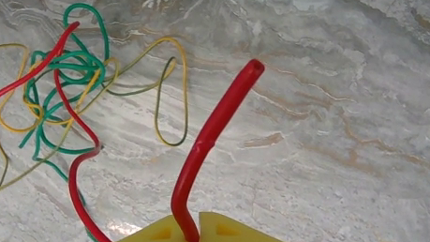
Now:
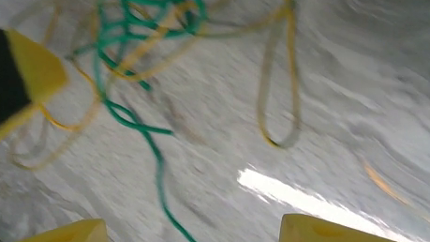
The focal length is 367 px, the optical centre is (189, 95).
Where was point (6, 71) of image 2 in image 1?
out of view
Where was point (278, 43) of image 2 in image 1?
[24, 65]
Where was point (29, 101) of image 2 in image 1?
moved
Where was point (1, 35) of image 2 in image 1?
moved
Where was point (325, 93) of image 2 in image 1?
[49, 89]
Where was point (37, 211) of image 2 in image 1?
out of view
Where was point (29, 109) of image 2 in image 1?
moved
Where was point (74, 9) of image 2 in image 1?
out of view
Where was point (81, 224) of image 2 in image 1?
on the gripper
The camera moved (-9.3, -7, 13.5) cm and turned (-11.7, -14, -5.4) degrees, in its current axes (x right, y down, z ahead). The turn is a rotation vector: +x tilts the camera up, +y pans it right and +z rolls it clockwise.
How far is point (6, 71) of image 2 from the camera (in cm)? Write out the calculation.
Same point in image 1: out of view, so can't triangulate
Depth ≈ 15.3 cm
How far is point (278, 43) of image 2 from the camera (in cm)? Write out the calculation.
Same point in image 1: (24, 65)
Lens distortion: small
Corrected for the turn = (24, 65) rotated by (11.7, 14, 5.4) degrees = (125, -19)
Parallax in x = 125 - 278 = -153 px
Pixels from centre = 125 - 189 = -64 px
Depth = (focal length * move right - pixels from centre * move ahead) / parallax = (367 * (-9.3) - (-64) * 13.5) / (-153) = (-3413.1 - (-864)) / (-153) = -2549.1 / (-153) = 16.7 cm
